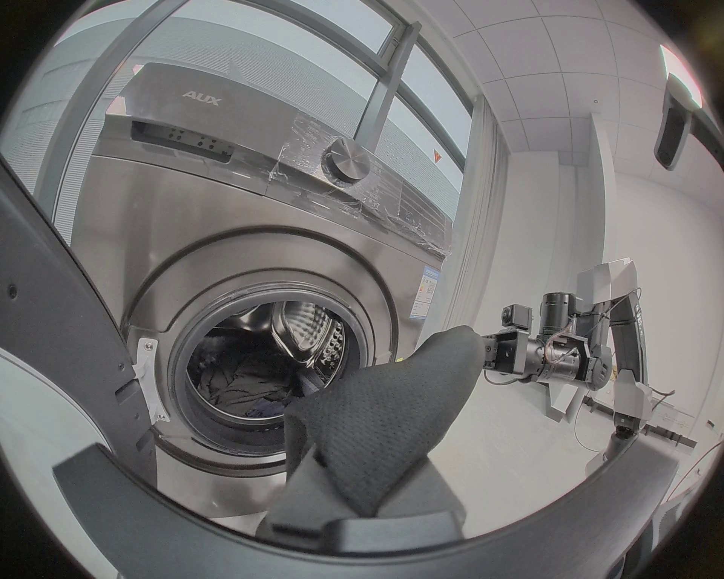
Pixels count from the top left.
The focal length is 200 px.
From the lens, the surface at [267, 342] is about 496 mm away.
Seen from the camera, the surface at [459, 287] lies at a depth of 1589 mm.
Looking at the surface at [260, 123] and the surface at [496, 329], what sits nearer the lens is the surface at [260, 123].
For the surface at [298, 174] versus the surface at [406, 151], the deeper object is the surface at [406, 151].
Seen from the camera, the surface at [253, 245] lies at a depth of 196 mm.
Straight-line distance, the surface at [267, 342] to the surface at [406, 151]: 1427 mm.
